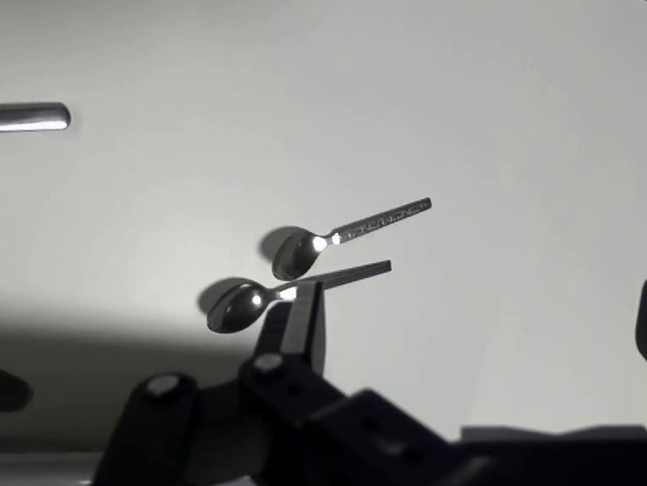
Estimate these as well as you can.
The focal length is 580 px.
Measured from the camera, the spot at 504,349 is 47 cm away.
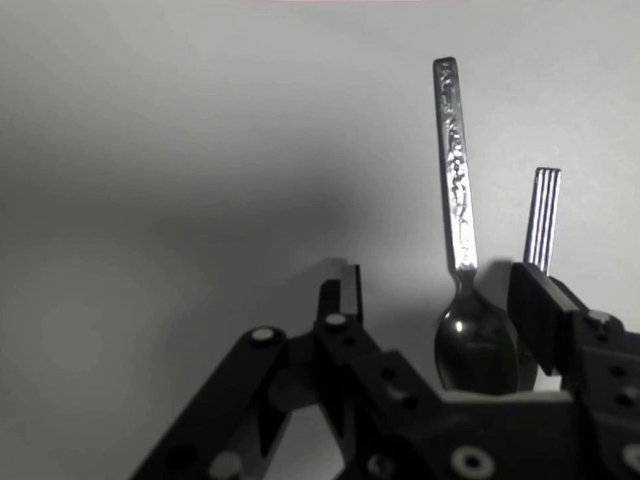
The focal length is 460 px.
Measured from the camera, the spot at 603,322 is 11 cm away.
